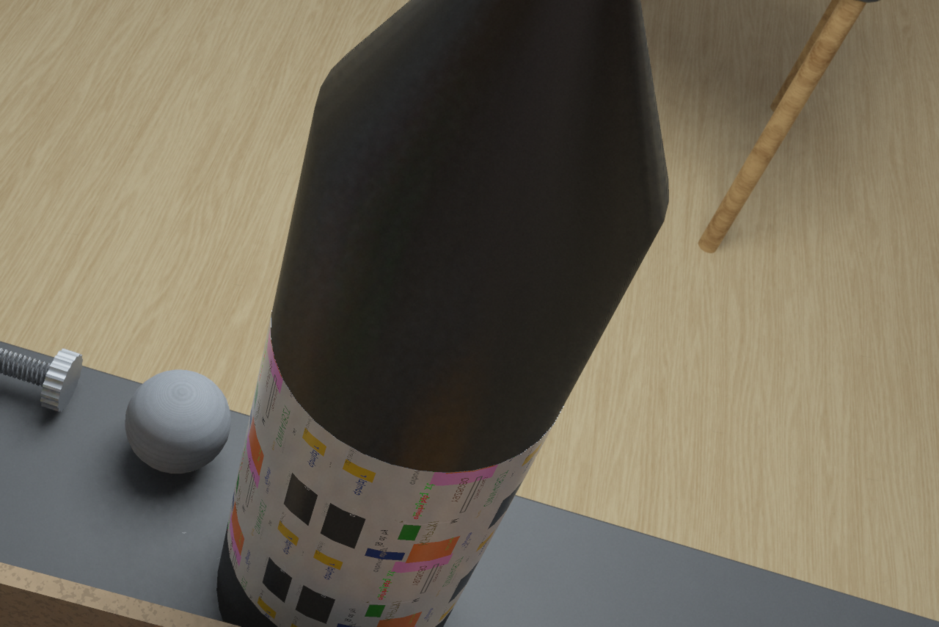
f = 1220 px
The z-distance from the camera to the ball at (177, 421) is 450 millimeters.
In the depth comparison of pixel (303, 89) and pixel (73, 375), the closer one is pixel (73, 375).
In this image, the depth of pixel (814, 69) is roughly 1456 millimeters.
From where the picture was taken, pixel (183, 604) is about 445 millimeters away.
